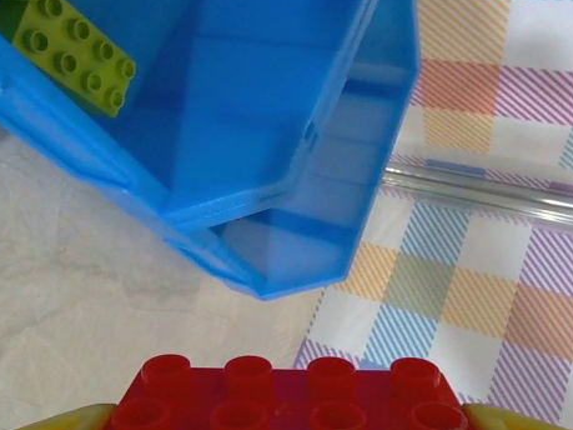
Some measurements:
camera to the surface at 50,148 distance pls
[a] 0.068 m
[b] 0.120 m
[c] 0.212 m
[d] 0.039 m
[c]
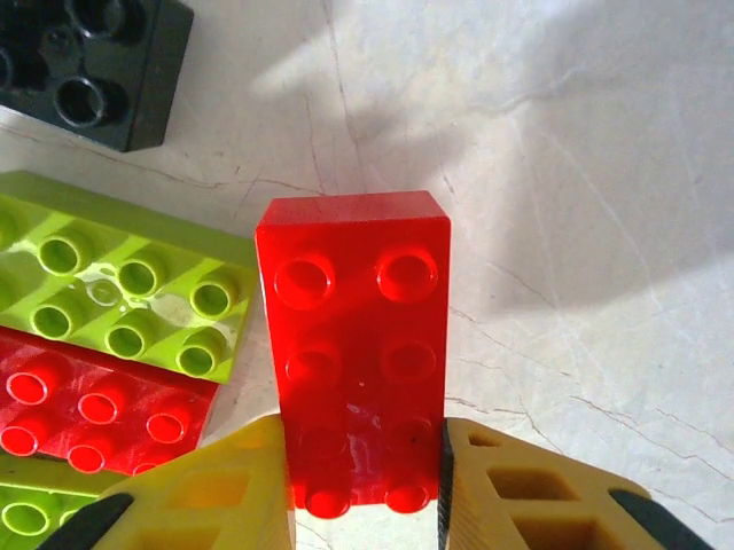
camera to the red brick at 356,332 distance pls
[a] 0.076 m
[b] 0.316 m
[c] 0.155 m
[a]
